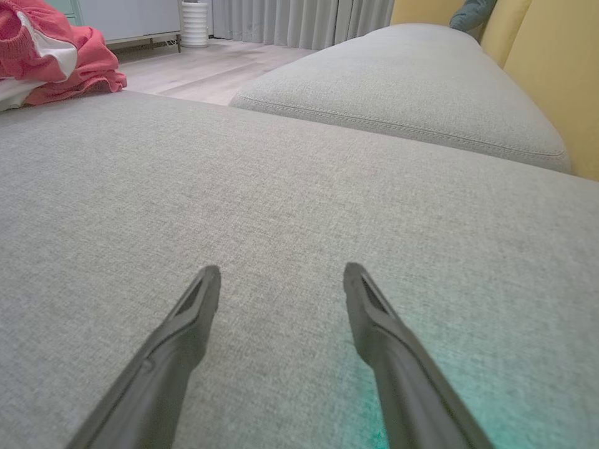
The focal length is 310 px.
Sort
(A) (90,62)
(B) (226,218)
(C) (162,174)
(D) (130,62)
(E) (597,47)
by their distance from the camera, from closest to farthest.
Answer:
(B) (226,218) → (C) (162,174) → (A) (90,62) → (E) (597,47) → (D) (130,62)

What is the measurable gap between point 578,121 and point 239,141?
1.890 feet

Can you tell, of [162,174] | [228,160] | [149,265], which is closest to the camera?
[149,265]

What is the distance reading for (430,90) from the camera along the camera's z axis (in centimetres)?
52.7

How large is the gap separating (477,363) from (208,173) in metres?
0.162

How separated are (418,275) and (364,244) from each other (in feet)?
0.087

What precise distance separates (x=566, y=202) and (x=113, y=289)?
25.9 centimetres

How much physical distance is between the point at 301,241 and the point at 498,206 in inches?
4.81

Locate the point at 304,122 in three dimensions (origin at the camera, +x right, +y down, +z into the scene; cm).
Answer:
(0.4, -9.9, 30.8)

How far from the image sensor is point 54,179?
0.171 meters

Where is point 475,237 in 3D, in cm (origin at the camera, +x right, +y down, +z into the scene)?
(8.5, 0.6, 15.4)

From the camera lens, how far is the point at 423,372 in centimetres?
6.5

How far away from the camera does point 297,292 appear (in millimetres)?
116

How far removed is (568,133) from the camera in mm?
537

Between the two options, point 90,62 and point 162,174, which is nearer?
point 162,174

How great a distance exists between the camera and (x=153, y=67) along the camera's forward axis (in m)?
2.279

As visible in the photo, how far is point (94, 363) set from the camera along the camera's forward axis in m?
0.088

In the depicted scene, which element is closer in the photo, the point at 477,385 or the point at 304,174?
the point at 477,385

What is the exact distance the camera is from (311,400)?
0.085 meters

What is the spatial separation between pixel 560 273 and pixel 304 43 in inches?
154.94

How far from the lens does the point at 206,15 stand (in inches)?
121.06

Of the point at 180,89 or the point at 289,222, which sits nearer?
the point at 289,222

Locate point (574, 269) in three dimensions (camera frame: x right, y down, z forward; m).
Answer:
(0.123, 0.020, 0.141)
